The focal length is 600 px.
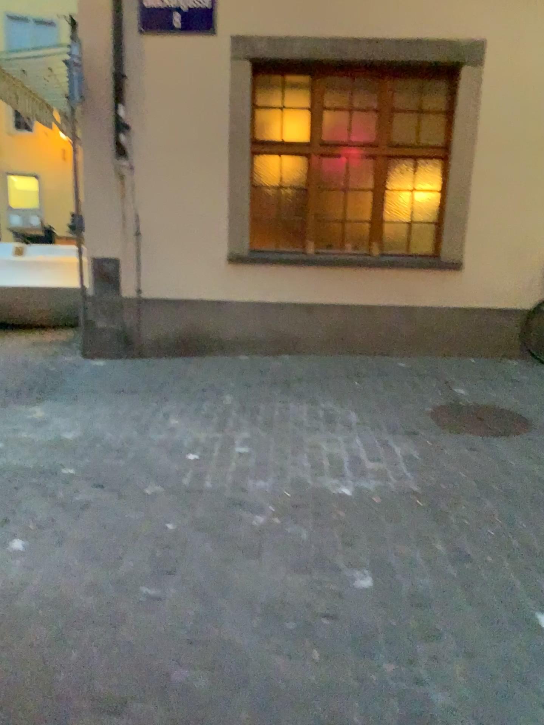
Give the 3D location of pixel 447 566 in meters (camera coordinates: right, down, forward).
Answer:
(0.73, 0.88, 2.50)

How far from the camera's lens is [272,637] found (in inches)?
80.2

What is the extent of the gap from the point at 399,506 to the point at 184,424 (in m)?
1.92

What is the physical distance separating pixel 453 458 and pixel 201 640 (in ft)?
7.33

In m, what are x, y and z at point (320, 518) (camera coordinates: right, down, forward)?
(0.24, 0.79, 2.91)

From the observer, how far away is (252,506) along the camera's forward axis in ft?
9.94

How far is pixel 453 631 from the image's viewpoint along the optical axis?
6.79ft

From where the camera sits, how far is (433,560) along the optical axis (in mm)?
2543

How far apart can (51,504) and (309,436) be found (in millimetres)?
1782

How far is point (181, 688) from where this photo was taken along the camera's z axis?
182 cm

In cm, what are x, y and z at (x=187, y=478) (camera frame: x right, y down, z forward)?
(-47, 70, 341)

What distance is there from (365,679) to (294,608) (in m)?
0.40

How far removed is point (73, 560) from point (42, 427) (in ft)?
6.64

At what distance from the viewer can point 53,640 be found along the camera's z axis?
6.59 ft

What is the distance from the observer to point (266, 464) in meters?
3.64

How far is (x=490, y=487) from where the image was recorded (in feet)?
10.9

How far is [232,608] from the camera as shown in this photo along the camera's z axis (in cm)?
218
